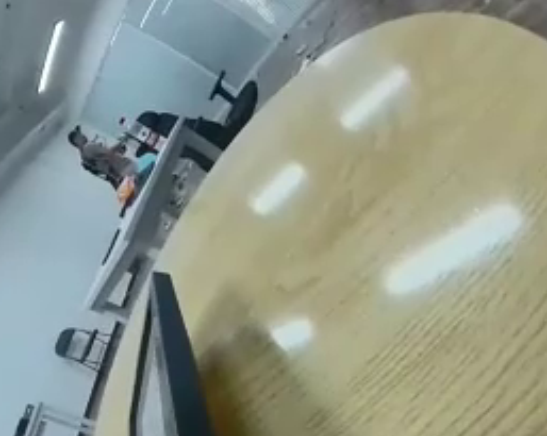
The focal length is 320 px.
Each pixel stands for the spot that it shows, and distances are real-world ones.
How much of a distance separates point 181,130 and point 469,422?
1590 millimetres

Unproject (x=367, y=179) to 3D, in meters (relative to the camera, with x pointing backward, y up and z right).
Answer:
(-0.201, 0.024, 0.055)

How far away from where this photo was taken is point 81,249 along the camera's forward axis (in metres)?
4.64

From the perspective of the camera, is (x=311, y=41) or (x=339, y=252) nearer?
(x=339, y=252)

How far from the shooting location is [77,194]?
5205 mm

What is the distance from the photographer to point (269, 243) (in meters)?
0.25

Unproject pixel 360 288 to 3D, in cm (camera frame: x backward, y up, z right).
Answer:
(-15.4, -3.2, 4.2)

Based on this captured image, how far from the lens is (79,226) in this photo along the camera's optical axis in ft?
15.93

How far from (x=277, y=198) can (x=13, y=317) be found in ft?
15.62

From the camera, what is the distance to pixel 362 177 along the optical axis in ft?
0.67

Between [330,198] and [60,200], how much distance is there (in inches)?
233.15

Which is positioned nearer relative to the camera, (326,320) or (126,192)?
(326,320)

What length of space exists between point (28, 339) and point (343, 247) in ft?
15.59

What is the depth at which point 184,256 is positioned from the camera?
431 millimetres

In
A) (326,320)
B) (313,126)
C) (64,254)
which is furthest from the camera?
(64,254)

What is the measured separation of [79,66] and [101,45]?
57.1cm

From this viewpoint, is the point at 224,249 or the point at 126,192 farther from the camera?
the point at 126,192

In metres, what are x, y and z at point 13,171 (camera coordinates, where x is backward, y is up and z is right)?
(-4.641, 1.119, -4.300)

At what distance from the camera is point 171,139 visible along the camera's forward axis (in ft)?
4.68

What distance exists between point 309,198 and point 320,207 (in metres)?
0.02

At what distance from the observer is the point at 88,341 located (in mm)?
3480

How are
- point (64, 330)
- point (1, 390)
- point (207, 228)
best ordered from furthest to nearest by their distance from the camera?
1. point (64, 330)
2. point (1, 390)
3. point (207, 228)

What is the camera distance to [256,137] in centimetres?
44.7
